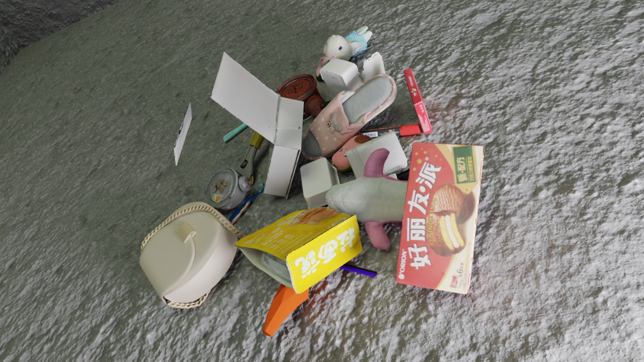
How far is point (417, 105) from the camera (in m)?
1.018
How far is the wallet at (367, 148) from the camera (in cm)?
96.8
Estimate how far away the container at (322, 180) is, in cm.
100.9
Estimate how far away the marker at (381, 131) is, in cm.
105.0
